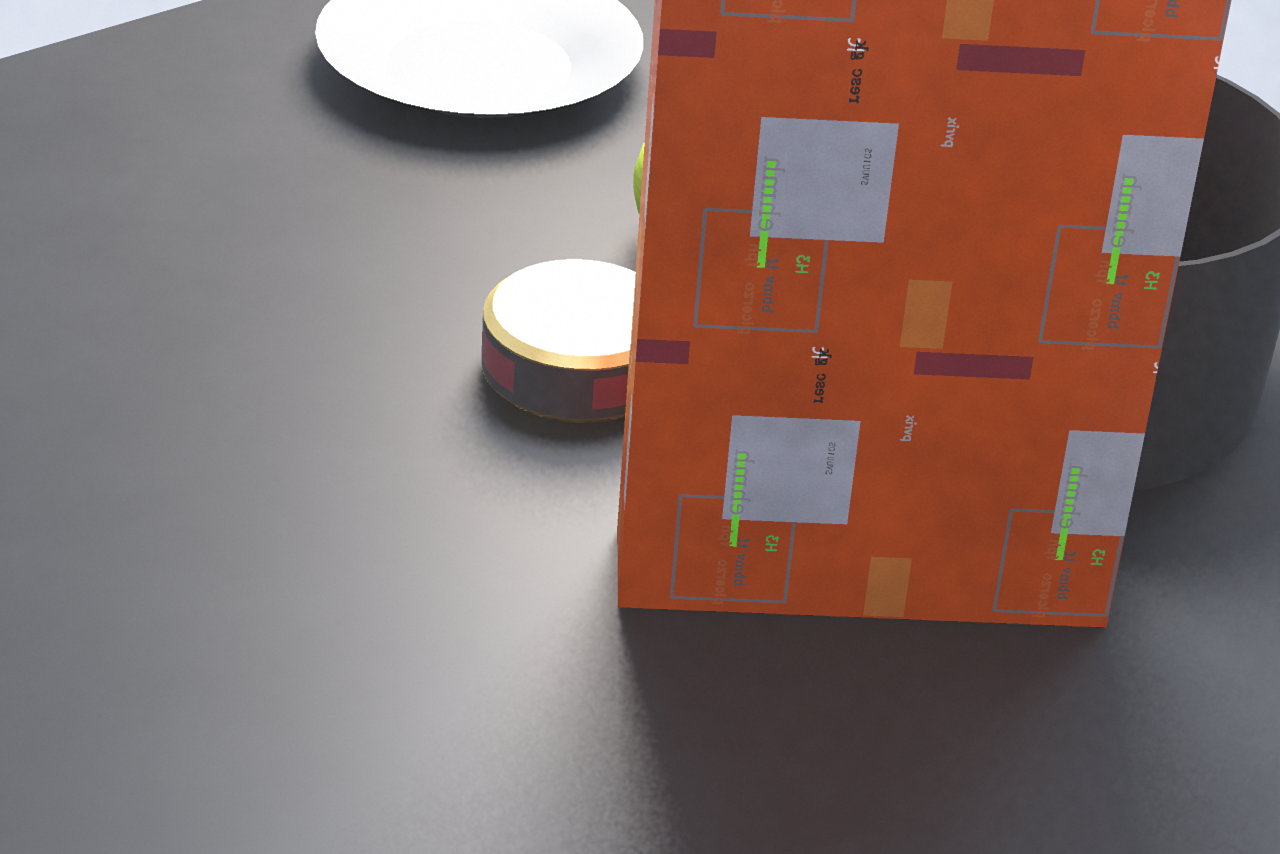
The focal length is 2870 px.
<question>In terms of depth, which comes first from the camera: the plate located at (x=481, y=51) or the can located at (x=561, y=339)?</question>
<answer>The can is closer to the camera.</answer>
<question>What's the distance to the spot at (x=867, y=609) from the camera position?</question>
<answer>That's 1139 millimeters.</answer>
<question>What distance separates the spot at (x=150, y=696) from the camera?</question>
<answer>Close to 1078 millimeters.</answer>
<question>How far off is the spot at (x=915, y=585) from whoever took this picture?</question>
<answer>1132 millimeters from the camera.</answer>
<question>Which object, the spot at (x=855, y=110) or the spot at (x=540, y=401), has more distance to the camera?</question>
<answer>The spot at (x=540, y=401) is further.</answer>
<question>I want to know how far the spot at (x=977, y=379) is from the camera.</question>
<answer>That's 1076 millimeters.</answer>
<question>From this vantage point, how far off is the spot at (x=906, y=565)?</question>
<answer>The depth is 1127 millimeters.</answer>
